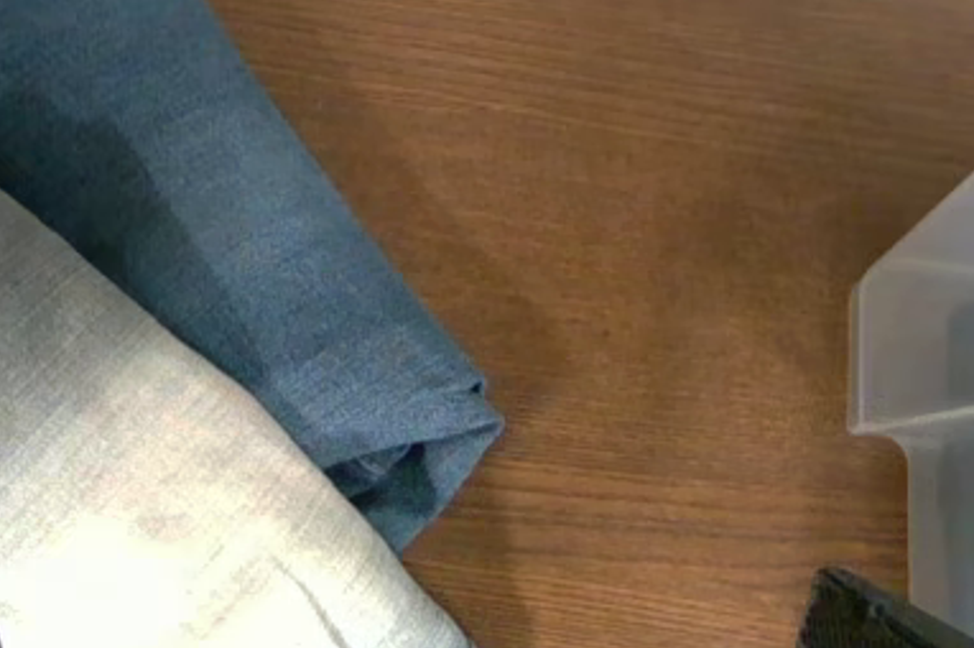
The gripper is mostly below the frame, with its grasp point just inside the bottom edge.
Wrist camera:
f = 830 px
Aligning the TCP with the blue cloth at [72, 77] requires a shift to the left.
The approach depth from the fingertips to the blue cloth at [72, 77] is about 8.8 inches.
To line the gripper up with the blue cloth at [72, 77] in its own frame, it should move 4.6 inches left and 0.9 inches up.
